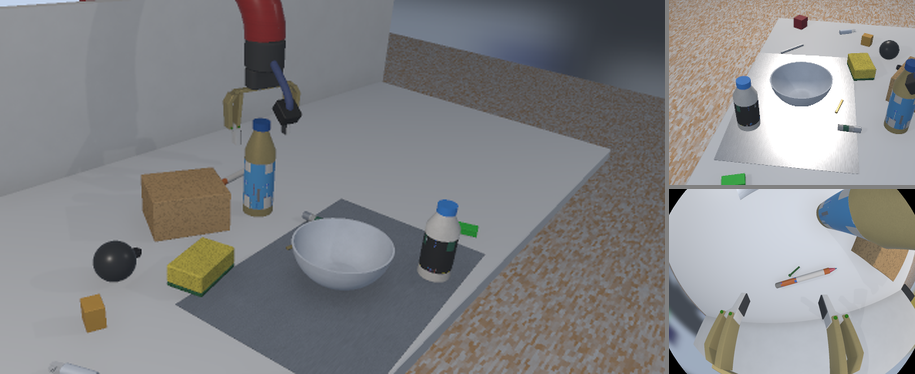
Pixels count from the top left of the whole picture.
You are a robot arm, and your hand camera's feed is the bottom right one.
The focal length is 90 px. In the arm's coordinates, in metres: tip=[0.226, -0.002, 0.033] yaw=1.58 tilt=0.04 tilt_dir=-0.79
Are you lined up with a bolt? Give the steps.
Bolt: pixel (793, 271)
Spot straight below the gripper: (787, 268)
Error right in the picture ~ 0.014 m
Error up in the picture ~ -0.004 m
Picture right, in the arm's axes = (cos(yaw), sin(yaw)) = (cos(1.58), sin(1.58)) = (-0.009, 1.000)
Picture up, in the arm's axes = (-sin(yaw), cos(yaw)) = (-1.000, -0.009)
Move = error right * picture right + error up * picture up = 0.014 * (-0.009, 1.000) + (-0.004) * (-1.000, -0.009) = (0.004, 0.014) m
Goal = tip + move = (0.226, -0.002) + (0.004, 0.014) = (0.230, 0.012) m
Distance to move = sqrt(0.004**2 + 0.014**2) = 0.015 m
Lined up (within 0.02 m)? 0.015 < 0.02, so yes
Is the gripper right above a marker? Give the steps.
Marker: pixel (805, 277)
Spot straight below the gripper: (787, 268)
Error right in the picture ~ 0.037 m
Error up in the picture ~ -0.012 m
Picture right, in the arm's axes = (cos(yaw), sin(yaw)) = (cos(1.58), sin(1.58)) = (-0.009, 1.000)
Picture up, in the arm's axes = (-sin(yaw), cos(yaw)) = (-1.000, -0.009)
Move = error right * picture right + error up * picture up = 0.037 * (-0.009, 1.000) + (-0.012) * (-1.000, -0.009) = (0.012, 0.037) m
Goal = tip + move = (0.226, -0.002) + (0.012, 0.037) = (0.238, 0.035) m
Distance to move = sqrt(0.012**2 + 0.037**2) = 0.039 m
Lined up (within 0.02 m)? 0.039 >= 0.02, so no
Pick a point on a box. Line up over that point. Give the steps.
Box: pixel (880, 256)
Spot straight below the gripper: (787, 268)
Error right in the picture ~ 0.145 m
Error up in the picture ~ 0.073 m
Picture right, in the arm's axes = (cos(yaw), sin(yaw)) = (cos(1.58), sin(1.58)) = (-0.009, 1.000)
Picture up, in the arm's axes = (-sin(yaw), cos(yaw)) = (-1.000, -0.009)
Move = error right * picture right + error up * picture up = 0.145 * (-0.009, 1.000) + 0.073 * (-1.000, -0.009) = (-0.074, 0.144) m
Goal = tip + move = (0.226, -0.002) + (-0.074, 0.144) = (0.152, 0.142) m
Distance to move = sqrt((-0.074)**2 + 0.144**2) = 0.162 m
Lined up before the move (within 0.02 m)? 0.162 >= 0.02, so no
